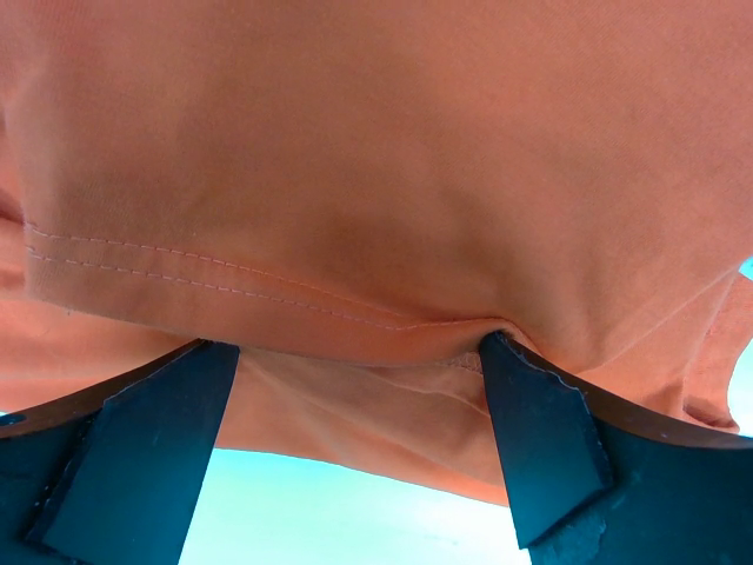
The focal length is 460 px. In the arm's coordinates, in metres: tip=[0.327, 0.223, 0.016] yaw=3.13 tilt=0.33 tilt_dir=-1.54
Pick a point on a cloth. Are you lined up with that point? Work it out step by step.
Cloth: pixel (388, 154)
Going straight down, the gripper lands at: (357, 340)
Offset right in the picture ~ 0.009 m
Offset up in the picture ~ 0.061 m
Picture right, in the arm's axes = (cos(yaw), sin(yaw)) = (cos(3.13), sin(3.13)) = (-1.000, 0.012)
Picture up, in the arm's axes = (-sin(yaw), cos(yaw)) = (-0.012, -1.000)
Move = offset right * picture right + offset up * picture up = 0.009 * (-1.000, 0.012) + 0.061 * (-0.012, -1.000) = (-0.010, -0.061) m
Goal = tip + move = (0.327, 0.223) + (-0.010, -0.061) = (0.317, 0.162) m
Distance to move = sqrt((-0.010)**2 + (-0.061)**2) = 0.062 m
Lined up (within 0.02 m)? 0.062 >= 0.02, so no
